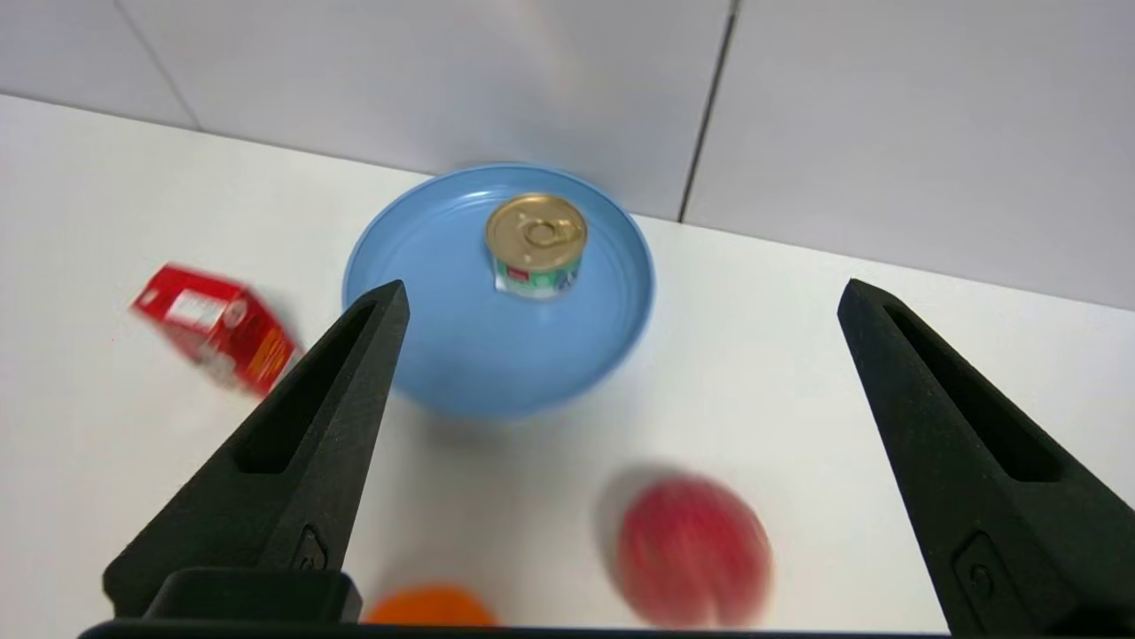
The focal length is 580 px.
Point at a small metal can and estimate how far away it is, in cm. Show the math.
Pixel: (537, 227)
Edges: (521, 294), (545, 194)
Span in pixels = sqrt((545 - 521)^2 + (294 - 194)^2) = 103 px
Real span ≈ 7.0 cm
Depth = focal length * real span / span in pixels = 580 * 7.0 / 103 = 39.4 cm
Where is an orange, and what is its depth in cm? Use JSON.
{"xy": [439, 604], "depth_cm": 26.7}
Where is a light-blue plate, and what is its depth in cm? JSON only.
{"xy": [506, 353], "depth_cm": 36.9}
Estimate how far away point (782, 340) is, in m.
0.38
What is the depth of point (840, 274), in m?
0.41
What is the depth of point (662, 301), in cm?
39.9
